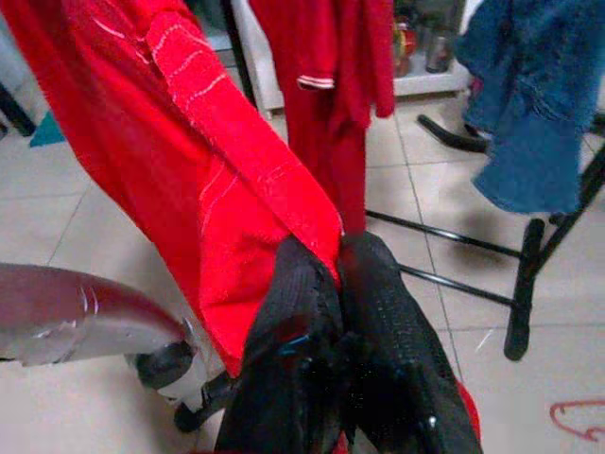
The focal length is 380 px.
Operator: Please give distance of the point at <347, 384> from the point at <552, 336>. In inches, please. A rough figure will do.
Robot: 35
Operator: Please give distance of the point at <523, 330> from the point at <511, 302>. In inches, please. A rough figure will do.
Robot: 3
Operator: Please give distance of the point at <522, 416> from the point at <106, 301>. In inches, please. A rough figure will do.
Robot: 29
Operator: Judge whether the point at <511, 302> lies more than 10 inches away from the camera. (Y/N)
Robot: Y
Operator: How far away from the viewer does the point at <552, 336> sit (inches)? A rough figure will do.
Robot: 30
Operator: So how much further back is the point at <557, 93> than the point at <347, 384>, then (inches)? A rough figure will do.
Robot: 15
Operator: Give me the range from the camera to the point at <522, 416>. In inches, please. A rough figure will do.
Robot: 27
